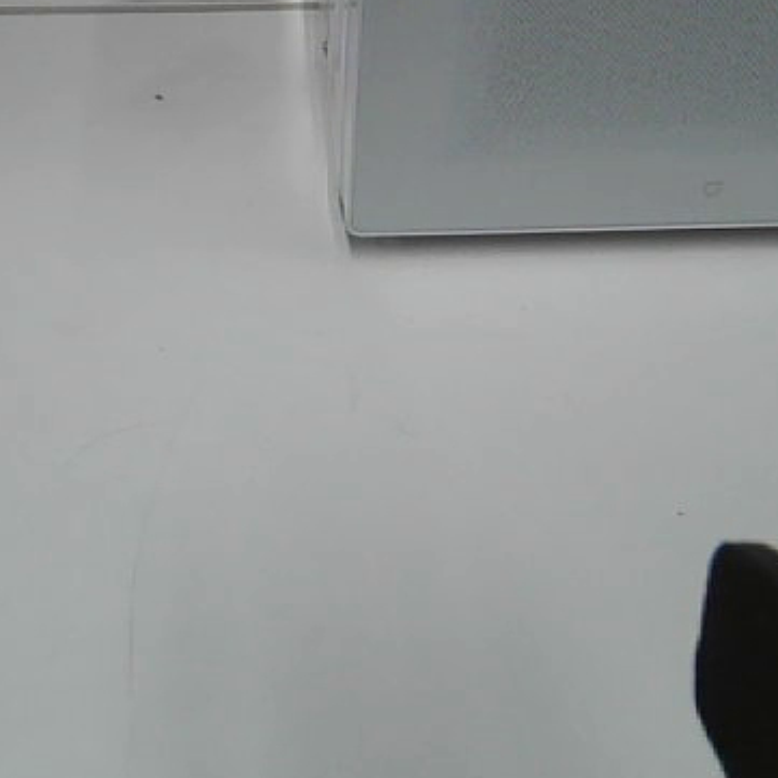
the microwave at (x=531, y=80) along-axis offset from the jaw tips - 37.4 cm
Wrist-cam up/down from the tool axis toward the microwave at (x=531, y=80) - up
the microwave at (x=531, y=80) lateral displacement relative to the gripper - 10.9 cm to the right
